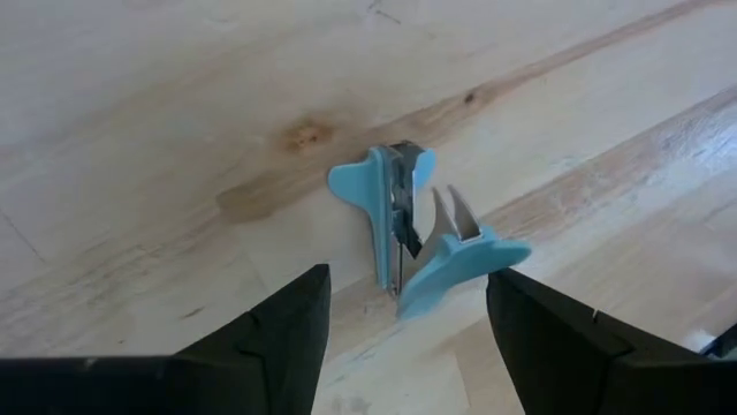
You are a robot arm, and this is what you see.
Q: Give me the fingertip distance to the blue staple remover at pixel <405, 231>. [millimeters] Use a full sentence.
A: Measured from the fingertips, the blue staple remover at pixel <405, 231> is 17 mm away.
